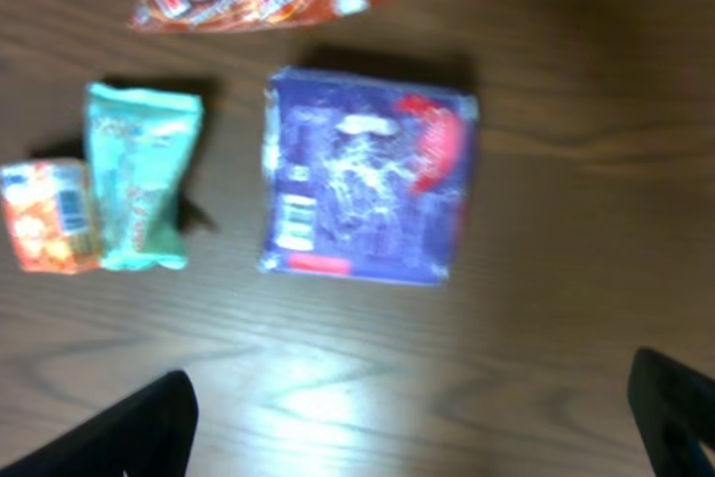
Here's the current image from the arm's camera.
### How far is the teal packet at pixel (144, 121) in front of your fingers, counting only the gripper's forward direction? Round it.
The teal packet at pixel (144, 121) is 8in ahead.

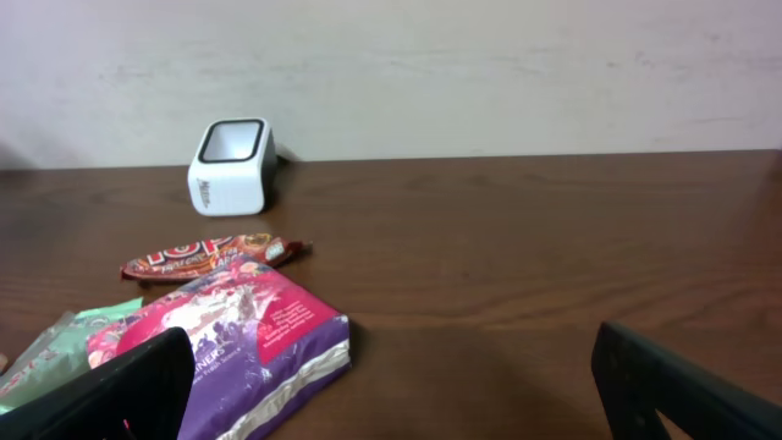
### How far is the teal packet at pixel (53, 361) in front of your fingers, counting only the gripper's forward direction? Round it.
The teal packet at pixel (53, 361) is 5in ahead.

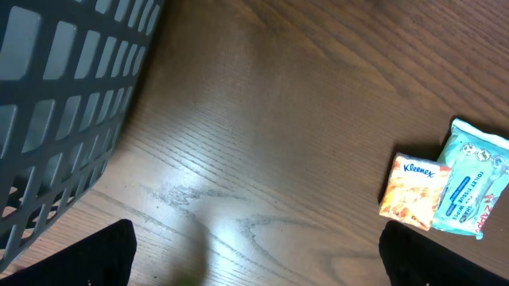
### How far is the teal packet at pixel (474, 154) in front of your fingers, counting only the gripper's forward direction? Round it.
The teal packet at pixel (474, 154) is 7in ahead.

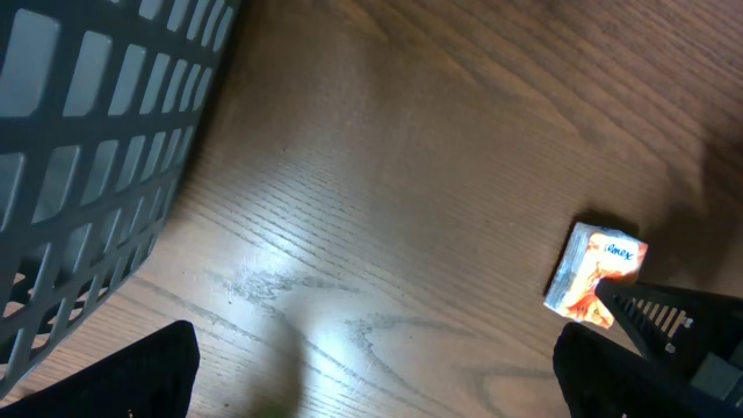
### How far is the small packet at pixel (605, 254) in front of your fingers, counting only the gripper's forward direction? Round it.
The small packet at pixel (605, 254) is 7in ahead.

